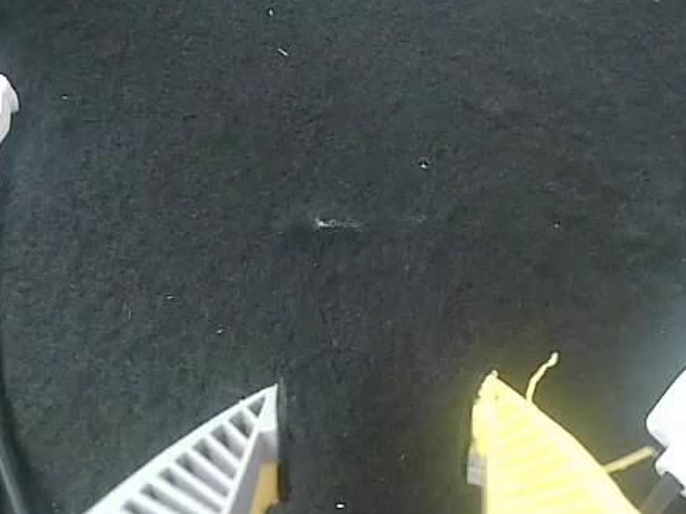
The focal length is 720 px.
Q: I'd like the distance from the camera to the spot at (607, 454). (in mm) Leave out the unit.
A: 183
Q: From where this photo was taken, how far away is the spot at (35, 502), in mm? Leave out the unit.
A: 172
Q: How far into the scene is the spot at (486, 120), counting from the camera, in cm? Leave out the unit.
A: 24.3
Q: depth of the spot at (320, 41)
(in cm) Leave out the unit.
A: 26.0
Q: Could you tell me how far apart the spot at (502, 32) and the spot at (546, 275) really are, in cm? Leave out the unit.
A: 10.4
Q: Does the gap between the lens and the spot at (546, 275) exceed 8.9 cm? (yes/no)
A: Yes.
